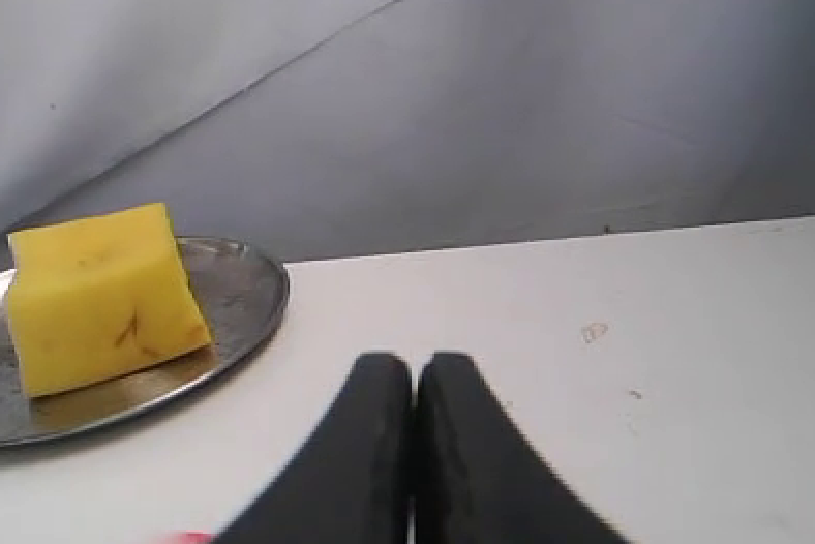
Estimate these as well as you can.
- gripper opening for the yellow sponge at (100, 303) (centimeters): 10.1
